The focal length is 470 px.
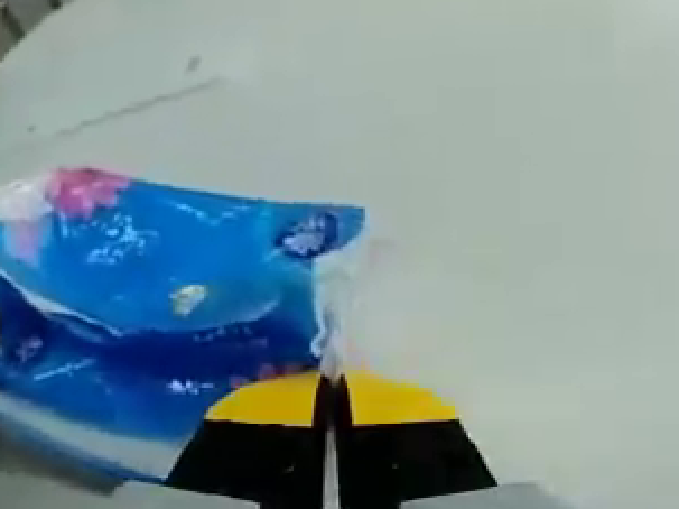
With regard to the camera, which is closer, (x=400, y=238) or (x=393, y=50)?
(x=400, y=238)

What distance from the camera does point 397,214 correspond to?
0.170 m

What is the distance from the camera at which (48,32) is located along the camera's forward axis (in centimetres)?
69.5

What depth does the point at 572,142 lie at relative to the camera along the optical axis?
158 millimetres

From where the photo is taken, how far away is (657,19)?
0.579ft

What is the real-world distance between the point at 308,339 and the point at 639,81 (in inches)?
6.53

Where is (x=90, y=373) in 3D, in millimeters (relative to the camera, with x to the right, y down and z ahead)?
(-80, 43, 138)

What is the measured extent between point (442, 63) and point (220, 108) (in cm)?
13.0

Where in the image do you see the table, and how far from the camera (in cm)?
(653, 86), 15.6 cm

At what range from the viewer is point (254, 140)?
22.8 cm

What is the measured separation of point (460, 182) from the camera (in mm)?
167

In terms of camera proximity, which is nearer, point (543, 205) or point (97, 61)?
point (543, 205)

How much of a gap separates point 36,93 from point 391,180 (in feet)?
1.606

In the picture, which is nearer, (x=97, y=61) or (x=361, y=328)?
(x=361, y=328)

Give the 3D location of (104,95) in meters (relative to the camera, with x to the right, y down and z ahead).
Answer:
(-0.199, -0.127, 0.347)

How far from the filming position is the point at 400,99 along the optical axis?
207 mm

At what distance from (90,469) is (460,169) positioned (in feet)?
0.581

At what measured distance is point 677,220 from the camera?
0.124 meters
